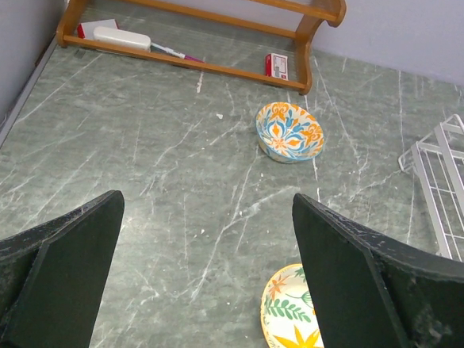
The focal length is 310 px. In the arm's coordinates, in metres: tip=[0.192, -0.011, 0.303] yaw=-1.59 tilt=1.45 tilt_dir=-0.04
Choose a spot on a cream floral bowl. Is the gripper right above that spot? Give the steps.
Cream floral bowl: pixel (288, 315)
Spot straight below the gripper: (160, 298)
Offset right in the picture ≈ 0.166 m
Offset up in the picture ≈ -0.016 m
Picture right, in the arm's axes = (cos(yaw), sin(yaw)) = (cos(-1.59), sin(-1.59)) = (-0.019, -1.000)
Picture up, in the arm's axes = (-sin(yaw), cos(yaw)) = (1.000, -0.019)
Move = offset right × picture right + offset up × picture up = 0.166 × (-0.019, -1.000) + (-0.016) × (1.000, -0.019) = (-0.019, -0.166) m
Target = tip + move = (0.192, -0.011) + (-0.019, -0.166) = (0.173, -0.177) m
Length of the move = √((-0.019)² + (-0.166)²) = 0.167 m
Lined up (within 0.02 m)? 0.167 ≥ 0.02, so no
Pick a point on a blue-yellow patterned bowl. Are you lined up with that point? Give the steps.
Blue-yellow patterned bowl: pixel (290, 134)
Spot straight below the gripper: (160, 298)
Offset right in the picture ≈ 0.206 m
Offset up in the picture ≈ 0.284 m
Picture right, in the arm's axes = (cos(yaw), sin(yaw)) = (cos(-1.59), sin(-1.59)) = (-0.019, -1.000)
Picture up, in the arm's axes = (-sin(yaw), cos(yaw)) = (1.000, -0.019)
Move = offset right × picture right + offset up × picture up = 0.206 × (-0.019, -1.000) + 0.284 × (1.000, -0.019) = (0.280, -0.211) m
Target = tip + move = (0.192, -0.011) + (0.280, -0.211) = (0.472, -0.222) m
Length of the move = √(0.280² + (-0.211)²) = 0.351 m
Lined up (within 0.02 m)? 0.351 ≥ 0.02, so no
